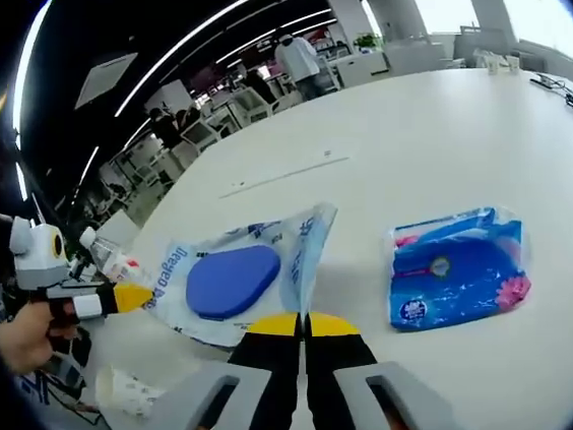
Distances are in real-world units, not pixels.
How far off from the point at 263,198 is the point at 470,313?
0.34 m

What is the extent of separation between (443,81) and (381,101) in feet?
0.92

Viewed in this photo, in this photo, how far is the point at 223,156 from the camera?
755 mm

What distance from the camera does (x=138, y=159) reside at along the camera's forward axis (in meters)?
4.68

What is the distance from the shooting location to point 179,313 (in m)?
0.17

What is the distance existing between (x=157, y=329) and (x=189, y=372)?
114 millimetres

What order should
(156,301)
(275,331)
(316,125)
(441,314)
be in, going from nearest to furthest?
(275,331) → (441,314) → (156,301) → (316,125)

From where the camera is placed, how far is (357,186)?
11.20 inches

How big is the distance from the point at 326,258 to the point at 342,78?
9.866ft

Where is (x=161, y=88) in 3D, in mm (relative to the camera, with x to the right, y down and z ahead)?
(-3591, -3519, 4464)

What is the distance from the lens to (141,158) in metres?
4.72

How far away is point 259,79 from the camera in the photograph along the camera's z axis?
2341 millimetres

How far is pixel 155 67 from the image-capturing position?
3064 millimetres

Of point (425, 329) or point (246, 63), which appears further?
point (246, 63)

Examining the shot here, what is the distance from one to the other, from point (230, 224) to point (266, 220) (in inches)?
3.23

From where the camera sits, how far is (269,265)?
160 millimetres

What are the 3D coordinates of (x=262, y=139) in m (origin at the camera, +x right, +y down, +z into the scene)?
(-0.080, -0.245, 0.665)

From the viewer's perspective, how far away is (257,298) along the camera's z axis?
0.488 feet

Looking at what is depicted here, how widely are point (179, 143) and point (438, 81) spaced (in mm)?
3370

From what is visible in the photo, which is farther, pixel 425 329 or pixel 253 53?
pixel 253 53

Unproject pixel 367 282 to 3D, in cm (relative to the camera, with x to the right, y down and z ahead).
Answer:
(7.4, 6.2, 18.0)

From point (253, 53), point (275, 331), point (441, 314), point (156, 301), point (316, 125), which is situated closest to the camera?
point (275, 331)

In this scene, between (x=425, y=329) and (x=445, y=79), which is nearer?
(x=425, y=329)
